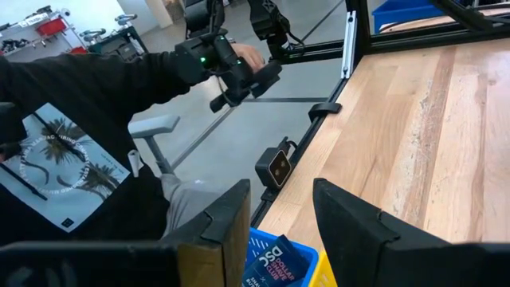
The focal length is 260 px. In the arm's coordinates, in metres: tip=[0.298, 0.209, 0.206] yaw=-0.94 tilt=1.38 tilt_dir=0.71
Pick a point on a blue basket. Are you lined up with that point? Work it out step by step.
Blue basket: pixel (260, 238)
Where the gripper would land if it went straight down: below the image
Error right in the image: about -0.065 m
Error up in the image: about 0.098 m
Image right, in the arm's axes = (cos(yaw), sin(yaw)) = (cos(-0.94), sin(-0.94)) = (0.590, -0.808)
Image up, in the arm's axes = (-sin(yaw), cos(yaw)) = (0.808, 0.590)
Move = error right * image right + error up * image up = -0.065 * (0.590, -0.808) + 0.098 * (0.808, 0.590) = (0.041, 0.110) m
New position = tip + move = (0.298, 0.209) + (0.041, 0.110) = (0.339, 0.319) m
Distance to move = sqrt(0.041^2 + 0.110^2) = 0.117 m
Lined up (within 0.02 m)? 0.117 >= 0.02, so no
